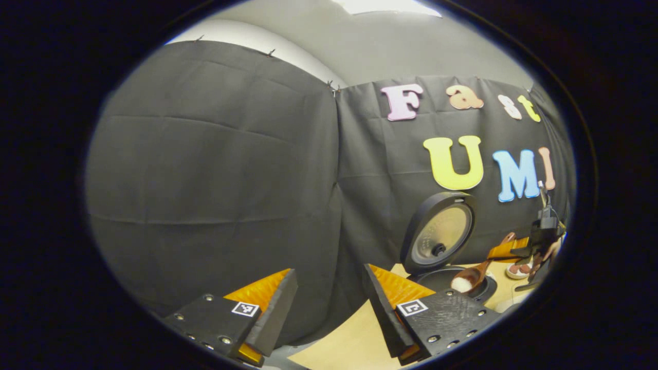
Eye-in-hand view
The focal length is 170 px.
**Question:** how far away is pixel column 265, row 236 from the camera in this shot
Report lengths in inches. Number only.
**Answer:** 25.0

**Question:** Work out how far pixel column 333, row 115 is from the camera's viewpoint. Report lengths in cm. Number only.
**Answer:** 117.1

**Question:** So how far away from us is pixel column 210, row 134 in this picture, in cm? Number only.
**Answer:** 48.0

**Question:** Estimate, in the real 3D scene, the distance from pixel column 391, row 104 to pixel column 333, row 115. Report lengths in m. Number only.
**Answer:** 0.460

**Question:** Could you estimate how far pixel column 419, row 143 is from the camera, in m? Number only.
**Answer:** 0.867

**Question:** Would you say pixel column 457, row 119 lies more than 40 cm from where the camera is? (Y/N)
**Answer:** Y

